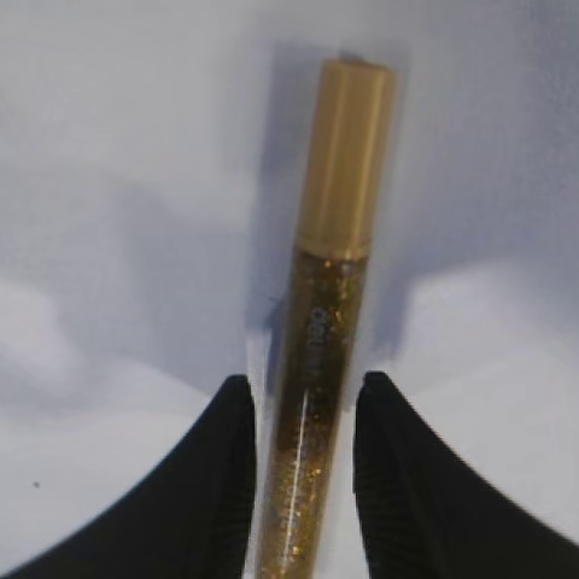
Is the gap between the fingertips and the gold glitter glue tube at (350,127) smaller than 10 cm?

Yep

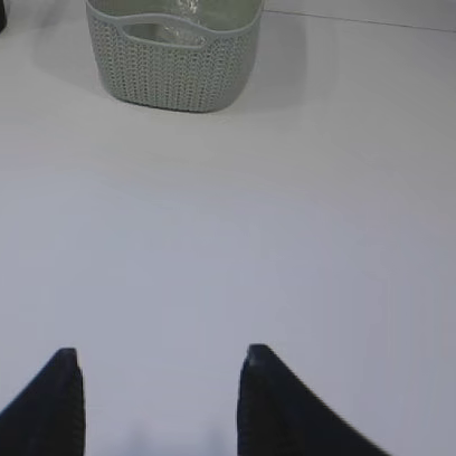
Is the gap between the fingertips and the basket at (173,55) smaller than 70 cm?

Yep

